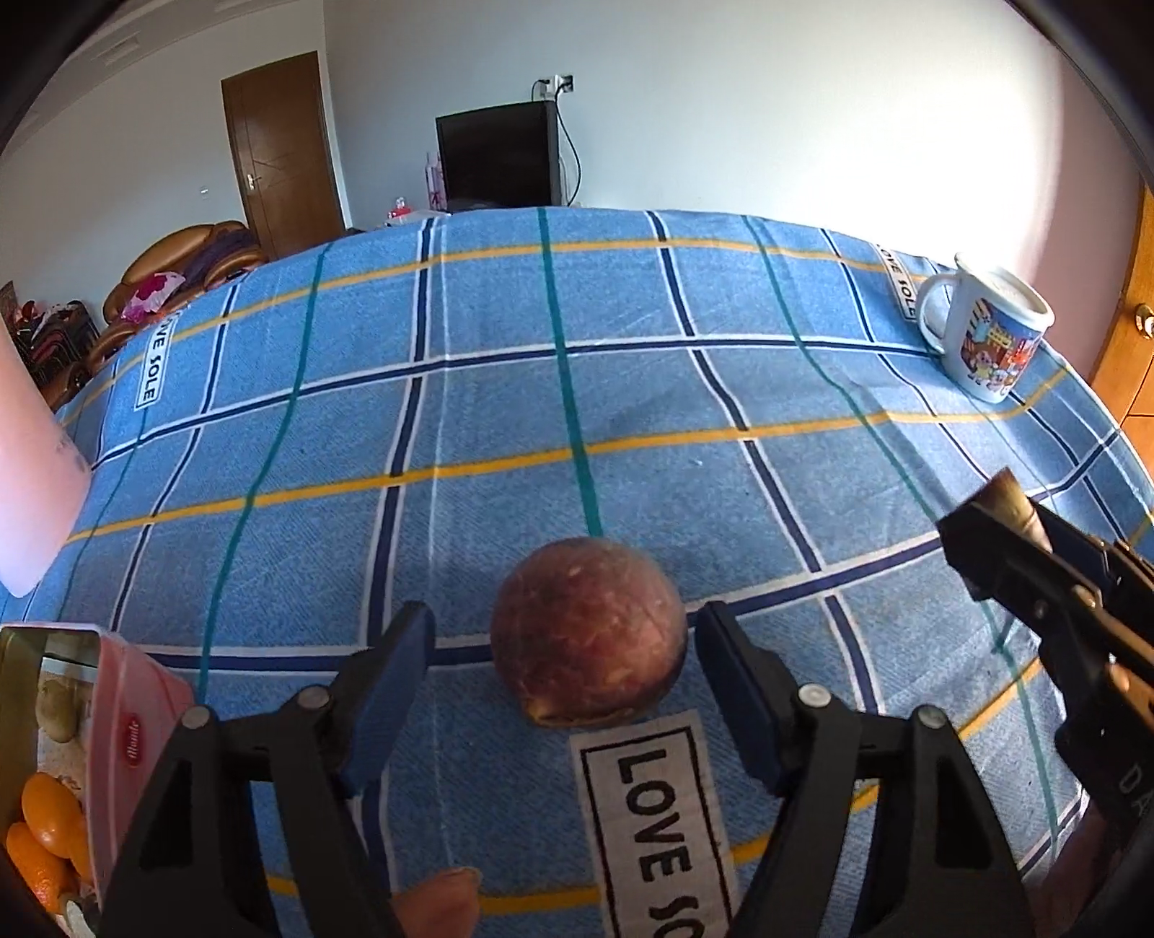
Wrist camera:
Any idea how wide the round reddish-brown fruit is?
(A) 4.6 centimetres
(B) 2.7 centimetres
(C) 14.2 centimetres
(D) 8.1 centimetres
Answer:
A
